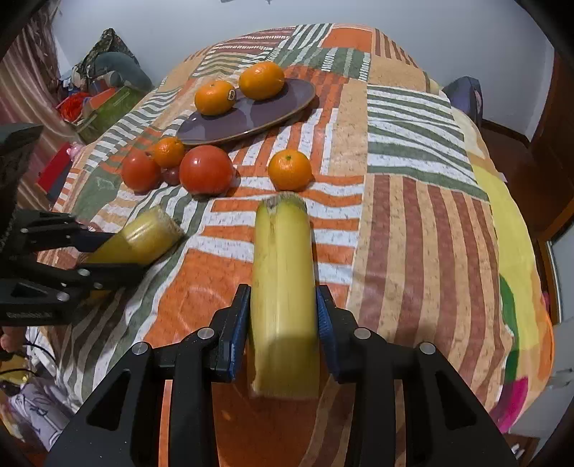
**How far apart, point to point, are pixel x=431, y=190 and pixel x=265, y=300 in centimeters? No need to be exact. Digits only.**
15

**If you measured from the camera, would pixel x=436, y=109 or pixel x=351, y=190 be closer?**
pixel x=351, y=190

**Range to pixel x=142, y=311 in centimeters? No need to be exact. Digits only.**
12

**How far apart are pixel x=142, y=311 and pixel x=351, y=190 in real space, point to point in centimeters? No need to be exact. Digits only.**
18

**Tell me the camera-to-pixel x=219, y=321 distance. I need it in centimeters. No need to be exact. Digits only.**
9

